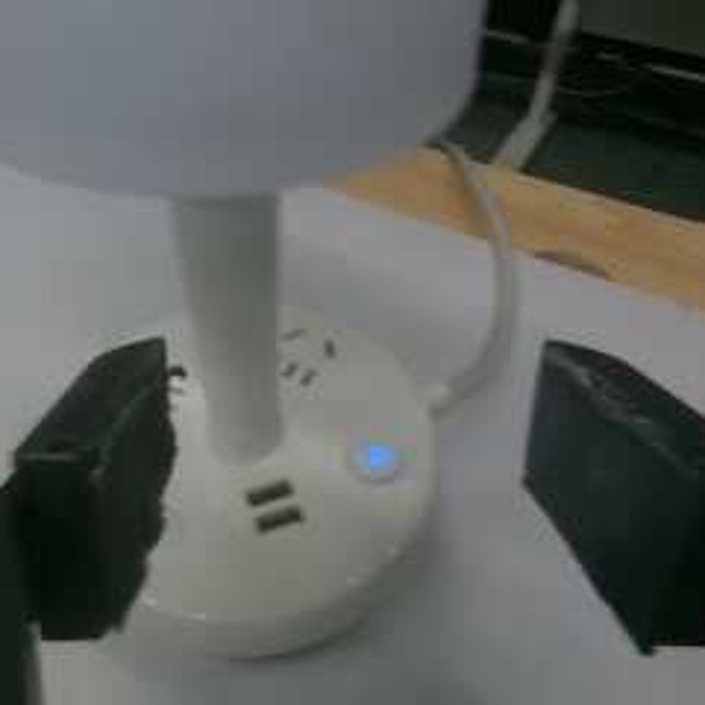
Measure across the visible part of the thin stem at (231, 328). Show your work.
True size ≈ 2.0 cm
Edges: (191, 329), (273, 328)
Size in the image = √((273 − 191)² + (329 − 328)²) = 82 px
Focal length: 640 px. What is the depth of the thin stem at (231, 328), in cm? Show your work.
Distance from the camera = focal length × true size ÷ size in the image = 640 × 2.0 ÷ 82 = 15.6 cm
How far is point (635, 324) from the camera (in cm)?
26.9
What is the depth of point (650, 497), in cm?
7.2
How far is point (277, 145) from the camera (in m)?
0.08
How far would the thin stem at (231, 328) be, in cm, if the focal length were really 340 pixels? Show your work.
Distance from the camera = focal length × true size ÷ size in the image = 340 × 2.0 ÷ 82 = 8.3 cm
